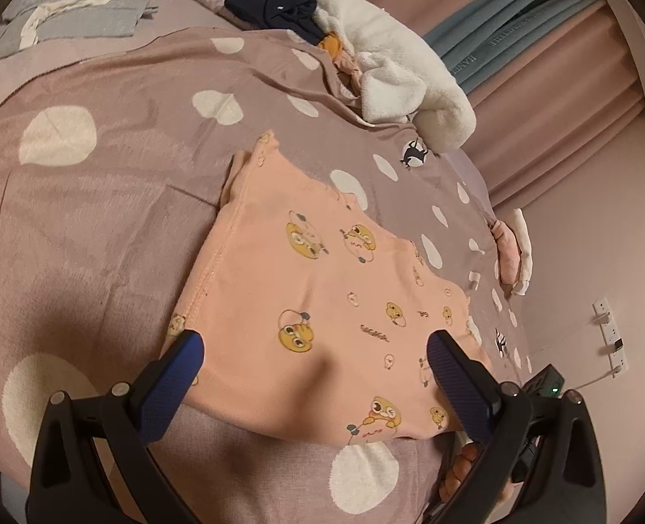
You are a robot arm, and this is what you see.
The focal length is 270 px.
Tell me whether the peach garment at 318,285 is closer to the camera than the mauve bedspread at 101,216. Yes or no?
No

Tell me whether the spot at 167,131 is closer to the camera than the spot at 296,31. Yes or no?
Yes

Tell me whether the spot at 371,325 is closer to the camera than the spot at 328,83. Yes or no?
Yes

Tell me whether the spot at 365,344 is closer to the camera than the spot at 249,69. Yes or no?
Yes

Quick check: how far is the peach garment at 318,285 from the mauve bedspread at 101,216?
Roughly 14.4 centimetres

